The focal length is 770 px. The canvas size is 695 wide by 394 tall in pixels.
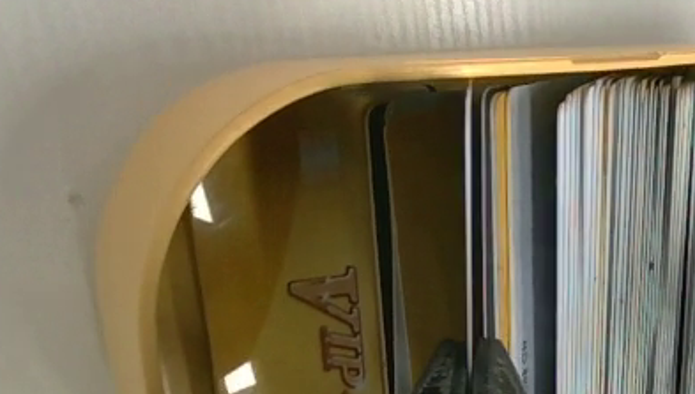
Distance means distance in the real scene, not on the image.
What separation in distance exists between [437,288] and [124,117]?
0.069 meters

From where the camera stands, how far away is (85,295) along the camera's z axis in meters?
0.152

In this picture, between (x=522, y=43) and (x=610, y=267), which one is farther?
(x=522, y=43)

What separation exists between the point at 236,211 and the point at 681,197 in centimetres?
9.7

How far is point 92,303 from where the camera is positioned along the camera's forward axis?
0.152 m

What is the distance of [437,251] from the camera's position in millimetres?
161

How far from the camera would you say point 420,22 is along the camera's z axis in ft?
0.573

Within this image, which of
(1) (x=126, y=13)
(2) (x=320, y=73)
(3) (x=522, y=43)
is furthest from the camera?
(3) (x=522, y=43)

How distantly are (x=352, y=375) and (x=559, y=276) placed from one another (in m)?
0.050

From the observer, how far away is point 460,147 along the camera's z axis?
0.157m

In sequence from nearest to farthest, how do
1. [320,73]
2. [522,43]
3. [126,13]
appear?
[320,73], [126,13], [522,43]

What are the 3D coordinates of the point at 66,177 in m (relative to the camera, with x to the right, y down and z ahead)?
(-0.049, -0.003, 0.146)

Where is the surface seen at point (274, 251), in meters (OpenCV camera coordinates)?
(-0.013, 0.011, 0.154)

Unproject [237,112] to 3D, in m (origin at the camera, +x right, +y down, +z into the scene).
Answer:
(-0.015, -0.012, 0.114)

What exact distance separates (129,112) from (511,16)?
3.61 inches

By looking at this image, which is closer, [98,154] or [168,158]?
[168,158]

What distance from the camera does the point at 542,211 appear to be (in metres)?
0.156

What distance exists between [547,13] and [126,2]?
0.328 ft

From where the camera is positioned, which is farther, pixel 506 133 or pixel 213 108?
pixel 506 133

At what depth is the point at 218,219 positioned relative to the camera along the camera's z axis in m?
0.148

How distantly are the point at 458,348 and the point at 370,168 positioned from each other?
4.4 cm

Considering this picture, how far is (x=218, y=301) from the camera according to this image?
15.1 cm

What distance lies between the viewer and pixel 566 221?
0.513ft
